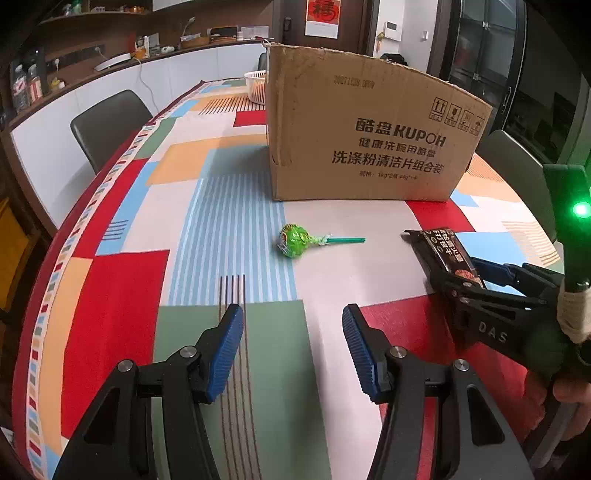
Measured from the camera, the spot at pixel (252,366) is 5.0 inches away.
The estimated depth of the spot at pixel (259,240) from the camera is 7.5 inches.
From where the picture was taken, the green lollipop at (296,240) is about 6.5 inches away.
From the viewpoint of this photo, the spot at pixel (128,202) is 8.6 inches away.
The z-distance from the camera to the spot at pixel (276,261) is 7.0 inches.
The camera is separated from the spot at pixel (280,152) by 6.9 inches.
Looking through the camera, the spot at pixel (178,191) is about 9.1 inches away.
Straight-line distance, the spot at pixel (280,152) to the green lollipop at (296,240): 3.0 inches.
